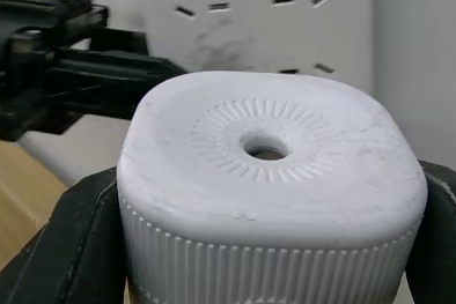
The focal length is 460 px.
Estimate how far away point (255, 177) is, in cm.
7.8
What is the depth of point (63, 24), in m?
0.186
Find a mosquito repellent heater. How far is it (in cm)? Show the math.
Location: (270, 204)
Edge pixels: (122, 221), (415, 235)
Span in pixels = √((415 - 122)² + (235 - 221)²) = 293 px
Actual span ≈ 4.9 cm
Depth = focal length × actual span / span in pixels = 460 × 4.9 / 293 = 7.7 cm
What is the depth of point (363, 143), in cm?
8.8
